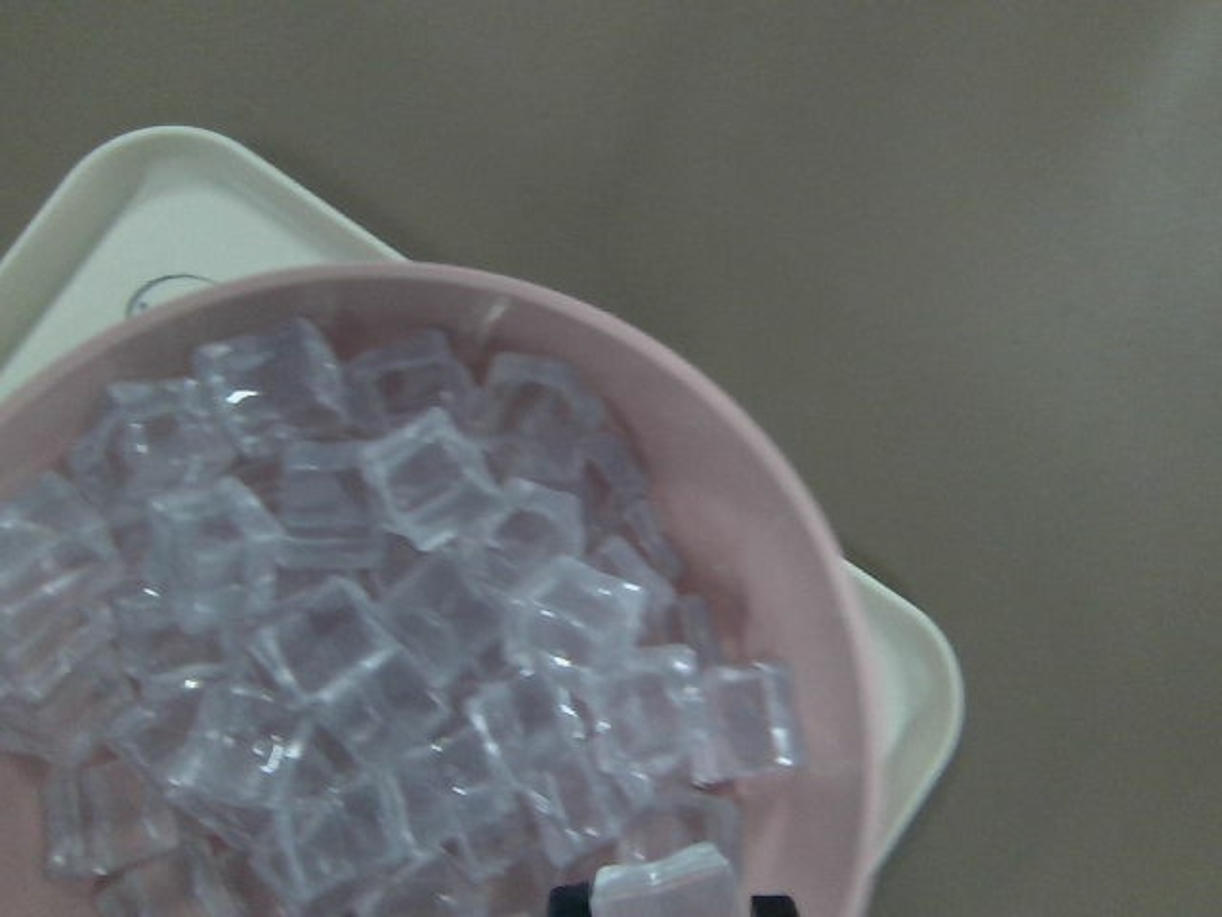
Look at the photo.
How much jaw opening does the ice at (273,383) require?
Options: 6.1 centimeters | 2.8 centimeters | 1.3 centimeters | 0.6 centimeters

2.8 centimeters

